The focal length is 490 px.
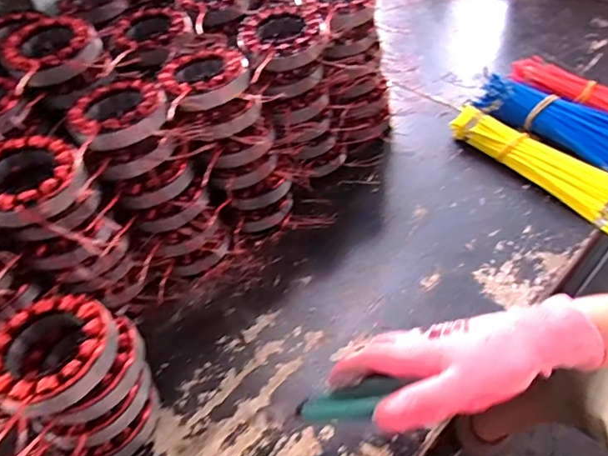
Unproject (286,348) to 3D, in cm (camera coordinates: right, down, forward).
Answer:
(-1.7, 11.6, 46.6)

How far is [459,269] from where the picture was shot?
1.647 feet

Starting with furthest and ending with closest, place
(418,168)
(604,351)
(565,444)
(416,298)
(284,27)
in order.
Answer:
(565,444)
(418,168)
(284,27)
(416,298)
(604,351)

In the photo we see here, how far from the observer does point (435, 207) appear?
22.36 inches

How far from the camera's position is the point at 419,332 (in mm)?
347

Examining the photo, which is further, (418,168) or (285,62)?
(418,168)

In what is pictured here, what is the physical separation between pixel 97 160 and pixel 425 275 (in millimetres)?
334

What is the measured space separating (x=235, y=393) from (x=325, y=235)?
0.204m

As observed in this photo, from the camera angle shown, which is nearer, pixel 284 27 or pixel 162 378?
pixel 162 378

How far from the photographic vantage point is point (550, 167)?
55.7cm

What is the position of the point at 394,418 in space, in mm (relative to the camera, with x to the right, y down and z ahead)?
(58, 121, 307)

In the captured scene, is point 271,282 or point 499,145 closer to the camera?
point 271,282

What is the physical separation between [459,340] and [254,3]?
46.7cm

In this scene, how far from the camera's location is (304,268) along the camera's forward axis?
53.0cm

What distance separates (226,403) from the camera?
0.436 metres

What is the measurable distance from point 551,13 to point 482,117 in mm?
379

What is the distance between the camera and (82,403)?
13.91 inches

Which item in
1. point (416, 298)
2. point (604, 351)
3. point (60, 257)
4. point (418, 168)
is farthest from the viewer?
point (418, 168)

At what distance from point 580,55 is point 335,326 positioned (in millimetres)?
603

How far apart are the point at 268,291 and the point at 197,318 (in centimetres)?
7.7

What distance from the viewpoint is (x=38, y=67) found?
466 millimetres

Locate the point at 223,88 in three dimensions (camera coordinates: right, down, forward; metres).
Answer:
(-0.077, -0.134, 0.472)

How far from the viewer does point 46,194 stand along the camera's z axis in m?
0.385
